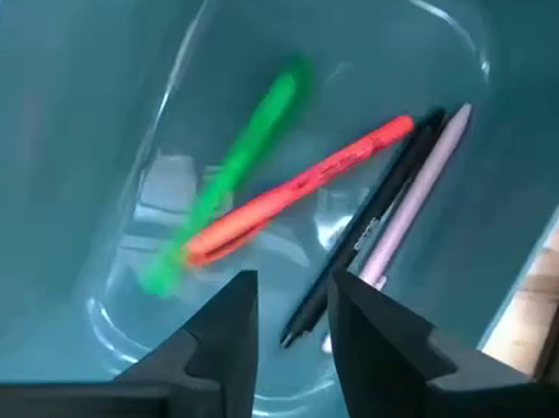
If a person has spotted the green pen at x=234, y=181, is looking rightward in the picture the right advice for finding the dark pen at x=367, y=216? yes
From the wrist camera's view, if the gripper slides right, is it moving toward or away from the dark pen at x=367, y=216? toward
Cutting the print down the middle and keeping only the left piece, would you still have most of the bin at x=52, y=169? yes
